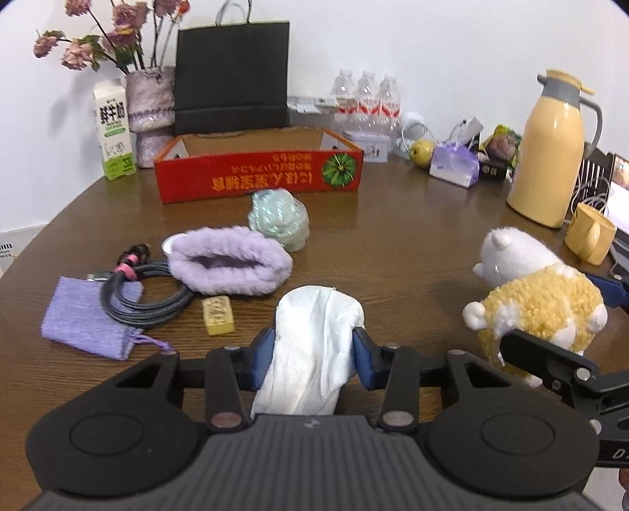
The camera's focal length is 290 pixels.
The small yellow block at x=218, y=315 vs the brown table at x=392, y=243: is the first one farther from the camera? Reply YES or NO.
NO
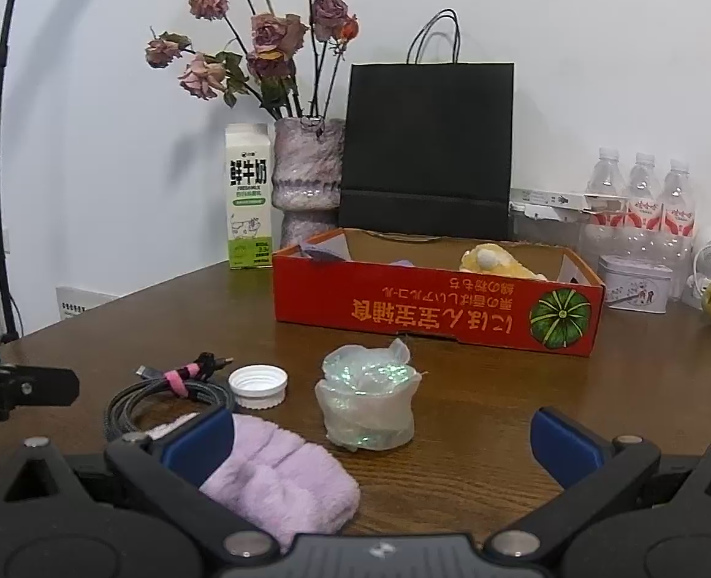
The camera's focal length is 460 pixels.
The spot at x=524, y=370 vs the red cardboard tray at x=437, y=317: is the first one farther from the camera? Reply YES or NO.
NO
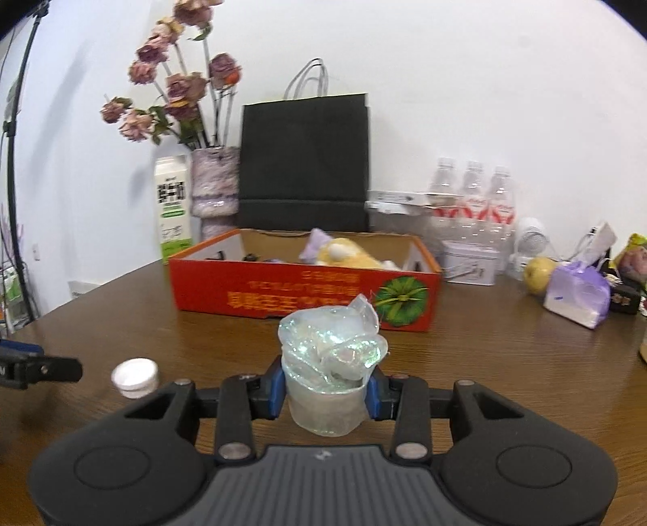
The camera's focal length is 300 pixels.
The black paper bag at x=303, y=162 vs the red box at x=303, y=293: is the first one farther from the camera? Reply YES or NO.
YES
